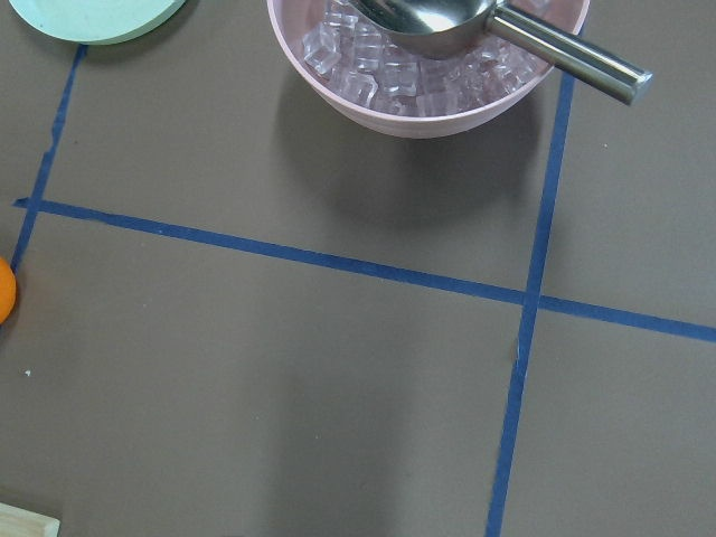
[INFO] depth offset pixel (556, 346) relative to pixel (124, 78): -67 millimetres
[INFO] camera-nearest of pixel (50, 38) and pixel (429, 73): pixel (429, 73)
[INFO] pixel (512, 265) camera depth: 380 millimetres
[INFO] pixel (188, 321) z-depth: 396 millimetres
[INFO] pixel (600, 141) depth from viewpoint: 389 millimetres
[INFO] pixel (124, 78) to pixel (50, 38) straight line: 83 millimetres
